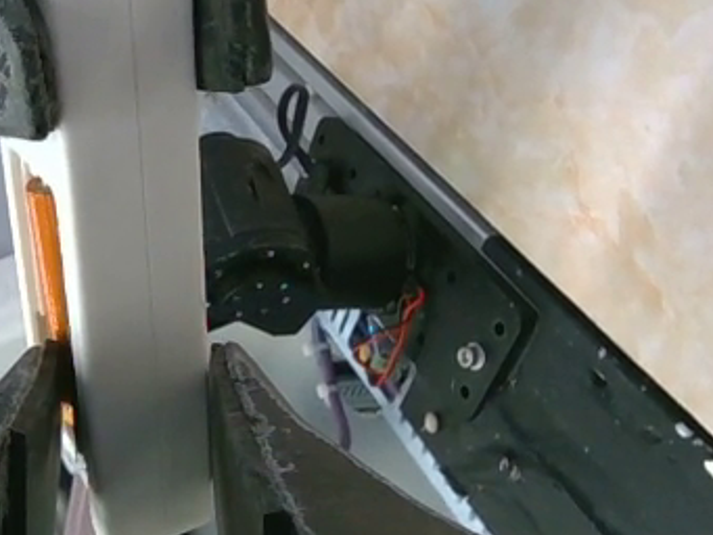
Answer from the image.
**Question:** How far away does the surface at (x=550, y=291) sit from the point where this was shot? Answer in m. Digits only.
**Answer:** 0.44

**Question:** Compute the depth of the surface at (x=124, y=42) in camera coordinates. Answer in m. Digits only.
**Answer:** 0.11

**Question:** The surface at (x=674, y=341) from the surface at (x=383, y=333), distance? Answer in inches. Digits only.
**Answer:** 7

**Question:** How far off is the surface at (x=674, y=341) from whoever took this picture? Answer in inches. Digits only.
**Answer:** 15

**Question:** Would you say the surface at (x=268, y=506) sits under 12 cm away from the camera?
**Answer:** Yes.

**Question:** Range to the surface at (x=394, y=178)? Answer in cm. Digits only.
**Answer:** 51

